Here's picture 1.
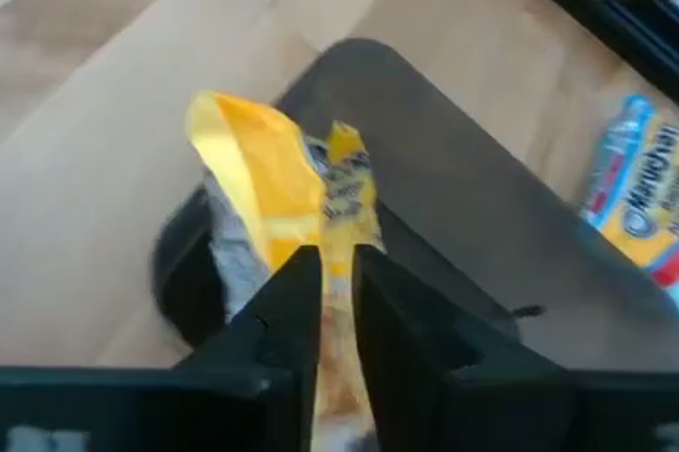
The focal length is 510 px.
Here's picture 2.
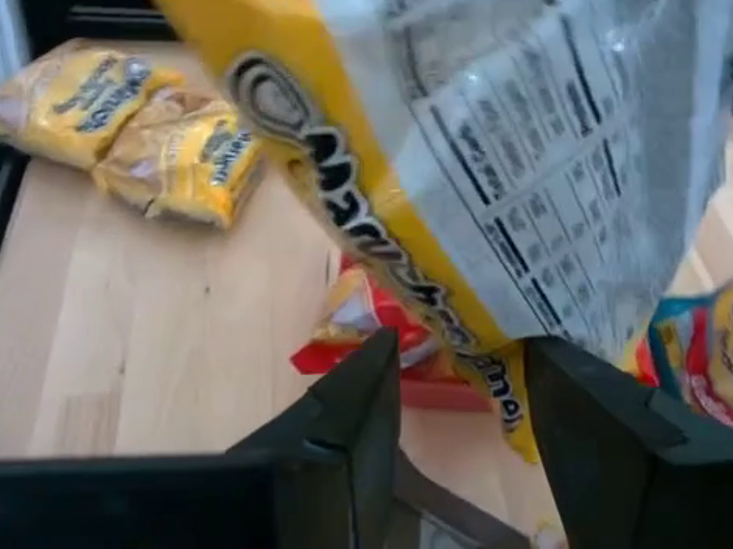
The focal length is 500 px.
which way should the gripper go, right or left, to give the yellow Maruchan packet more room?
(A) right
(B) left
A
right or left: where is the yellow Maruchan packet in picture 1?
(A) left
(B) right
B
